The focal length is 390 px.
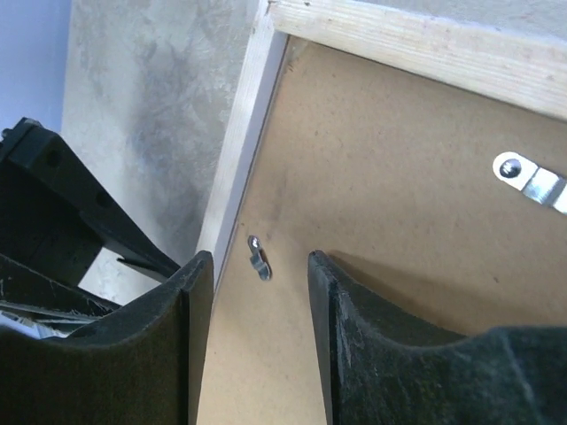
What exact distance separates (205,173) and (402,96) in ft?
0.437

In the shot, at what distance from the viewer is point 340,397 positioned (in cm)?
9.1

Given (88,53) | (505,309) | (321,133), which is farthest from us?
(88,53)

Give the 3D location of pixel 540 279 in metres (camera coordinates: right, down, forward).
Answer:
(0.065, 0.017, 0.100)

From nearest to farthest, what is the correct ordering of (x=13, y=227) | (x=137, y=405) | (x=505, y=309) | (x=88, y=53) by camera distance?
1. (x=137, y=405)
2. (x=505, y=309)
3. (x=13, y=227)
4. (x=88, y=53)

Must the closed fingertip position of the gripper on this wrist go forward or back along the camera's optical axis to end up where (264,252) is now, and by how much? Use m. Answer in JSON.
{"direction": "forward", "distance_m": 0.031}

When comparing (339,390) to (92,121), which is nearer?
(339,390)

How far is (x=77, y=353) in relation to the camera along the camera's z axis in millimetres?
43

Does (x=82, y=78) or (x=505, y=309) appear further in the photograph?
(x=82, y=78)

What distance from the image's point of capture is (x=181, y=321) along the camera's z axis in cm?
9.0

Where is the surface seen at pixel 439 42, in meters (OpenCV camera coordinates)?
(0.043, -0.047, 0.108)

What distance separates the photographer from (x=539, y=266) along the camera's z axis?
0.100m

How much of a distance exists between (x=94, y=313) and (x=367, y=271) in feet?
0.451

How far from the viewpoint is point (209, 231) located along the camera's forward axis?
20.1 cm

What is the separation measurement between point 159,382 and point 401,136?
9.9 cm

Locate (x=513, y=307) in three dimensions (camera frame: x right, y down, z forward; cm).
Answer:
(6.2, 2.6, 10.5)

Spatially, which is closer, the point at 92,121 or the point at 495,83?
the point at 495,83

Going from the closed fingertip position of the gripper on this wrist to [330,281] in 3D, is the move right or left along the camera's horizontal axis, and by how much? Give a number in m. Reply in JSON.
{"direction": "right", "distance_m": 0.022}

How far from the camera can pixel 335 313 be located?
9.7 centimetres

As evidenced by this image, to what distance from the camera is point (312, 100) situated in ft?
0.505

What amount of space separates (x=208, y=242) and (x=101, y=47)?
0.793 feet

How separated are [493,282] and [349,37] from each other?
8.8 cm

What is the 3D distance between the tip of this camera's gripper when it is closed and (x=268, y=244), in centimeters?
2.8

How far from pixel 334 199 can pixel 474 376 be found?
0.109 meters

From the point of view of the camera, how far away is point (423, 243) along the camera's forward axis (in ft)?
0.401

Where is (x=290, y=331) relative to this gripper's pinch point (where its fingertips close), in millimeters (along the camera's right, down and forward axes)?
(11, 36, 23)

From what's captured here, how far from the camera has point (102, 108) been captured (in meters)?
0.341
